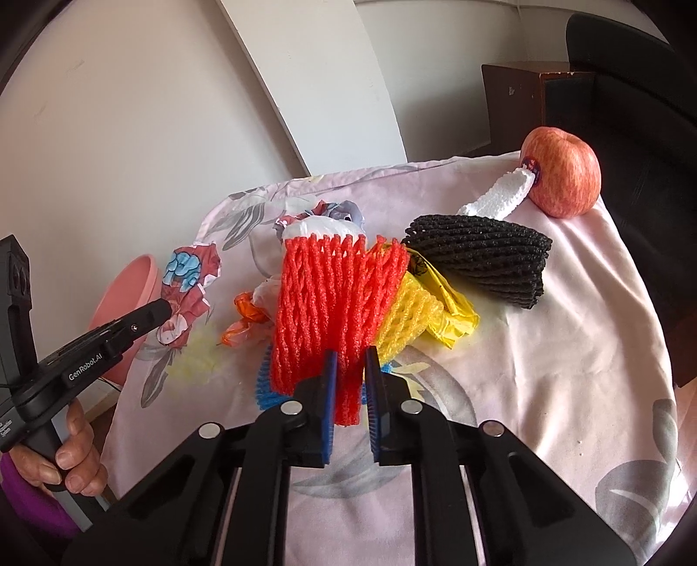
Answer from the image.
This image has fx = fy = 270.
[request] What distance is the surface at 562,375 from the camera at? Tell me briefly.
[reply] Roughly 11.6cm.
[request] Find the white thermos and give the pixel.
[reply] I don't see the white thermos anywhere in the frame.
